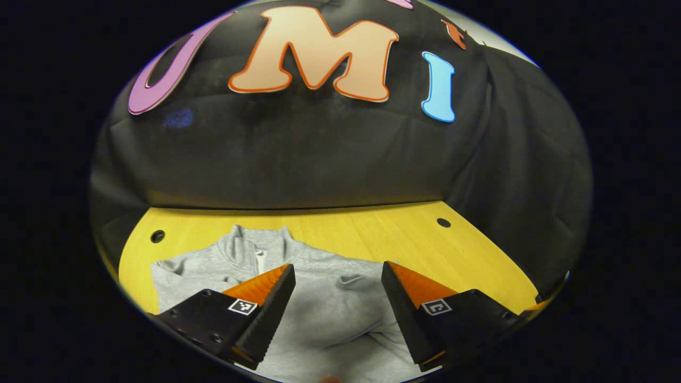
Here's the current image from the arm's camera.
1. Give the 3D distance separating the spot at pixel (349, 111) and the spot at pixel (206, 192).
39.6 cm
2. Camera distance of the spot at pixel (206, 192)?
31.8 cm
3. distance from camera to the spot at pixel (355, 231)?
39.5 cm
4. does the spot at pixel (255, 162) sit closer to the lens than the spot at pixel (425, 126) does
Yes
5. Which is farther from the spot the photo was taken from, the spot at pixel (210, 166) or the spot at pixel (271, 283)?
The spot at pixel (210, 166)
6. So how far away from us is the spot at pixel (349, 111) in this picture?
32.6 cm
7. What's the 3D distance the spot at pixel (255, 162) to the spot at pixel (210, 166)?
11.1 cm
